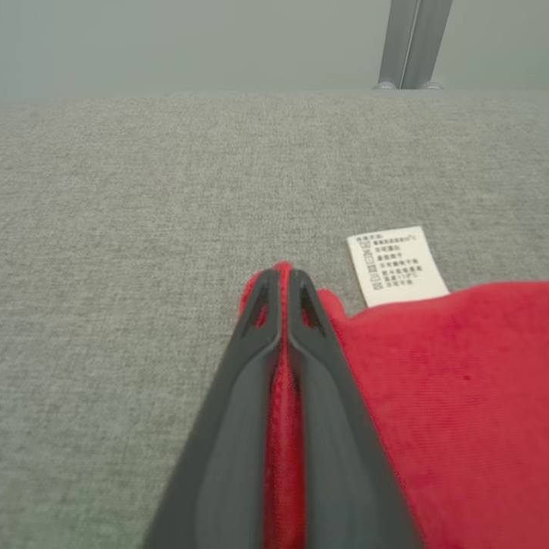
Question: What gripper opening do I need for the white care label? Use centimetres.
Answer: 2.6 cm

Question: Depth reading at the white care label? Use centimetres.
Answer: 12.2 cm

